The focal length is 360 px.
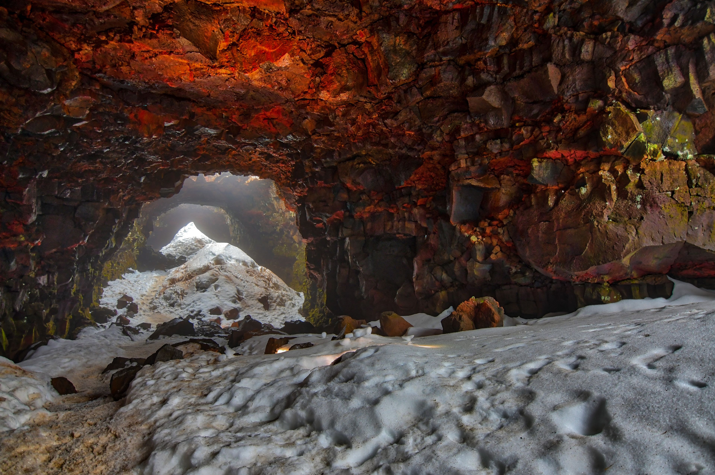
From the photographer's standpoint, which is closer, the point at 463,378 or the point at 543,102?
the point at 463,378

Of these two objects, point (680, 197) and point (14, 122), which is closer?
point (680, 197)

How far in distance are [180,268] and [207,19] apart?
49.7 feet

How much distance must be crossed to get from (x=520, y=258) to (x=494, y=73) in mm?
3588

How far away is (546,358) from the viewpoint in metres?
2.82

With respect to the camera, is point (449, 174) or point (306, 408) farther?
point (449, 174)

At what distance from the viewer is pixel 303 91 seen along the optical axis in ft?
23.3

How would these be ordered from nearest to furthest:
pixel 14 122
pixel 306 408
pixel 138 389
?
pixel 306 408 < pixel 138 389 < pixel 14 122

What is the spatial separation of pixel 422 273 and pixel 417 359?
5.98 meters

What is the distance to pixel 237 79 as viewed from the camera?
680cm

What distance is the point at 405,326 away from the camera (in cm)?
755

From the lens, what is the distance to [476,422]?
2.13 meters

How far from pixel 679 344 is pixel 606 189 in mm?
4092

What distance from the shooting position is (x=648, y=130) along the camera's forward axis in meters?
5.48

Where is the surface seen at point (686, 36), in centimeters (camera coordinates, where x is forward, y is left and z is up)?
(507, -463, 283)

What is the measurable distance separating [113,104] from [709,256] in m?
10.8

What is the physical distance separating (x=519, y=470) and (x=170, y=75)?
7577 mm

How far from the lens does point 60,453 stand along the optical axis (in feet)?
8.62

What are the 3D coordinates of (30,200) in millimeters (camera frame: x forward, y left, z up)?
(8047, 7318, 833)

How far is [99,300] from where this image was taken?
13.5 meters

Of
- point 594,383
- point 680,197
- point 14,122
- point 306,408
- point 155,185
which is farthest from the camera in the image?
point 155,185

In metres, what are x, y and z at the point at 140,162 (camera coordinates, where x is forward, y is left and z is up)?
(9.66, 5.83, 2.02)

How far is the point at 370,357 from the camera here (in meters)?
3.29
